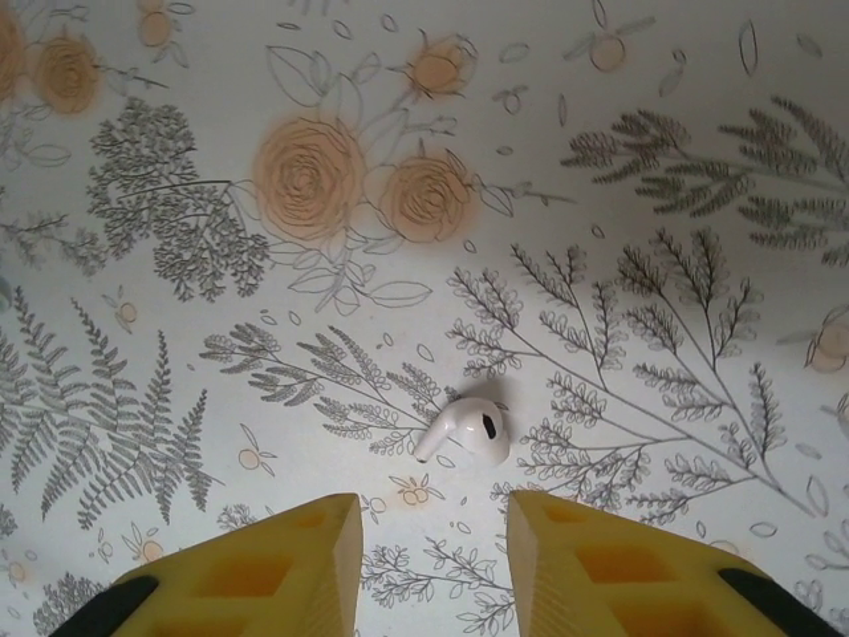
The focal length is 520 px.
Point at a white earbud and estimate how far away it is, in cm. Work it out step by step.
Location: (470, 421)
Opposite edges: (428, 429), (505, 432)
Apparent size = sqrt((505 - 428)^2 + (432 - 429)^2) = 77 px
True size ≈ 2.5 cm
Depth = focal length * true size / apparent size = 520 * 2.5 / 77 = 16.9 cm
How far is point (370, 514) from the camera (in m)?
0.18
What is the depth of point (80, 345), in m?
0.21
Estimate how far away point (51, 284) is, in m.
0.21
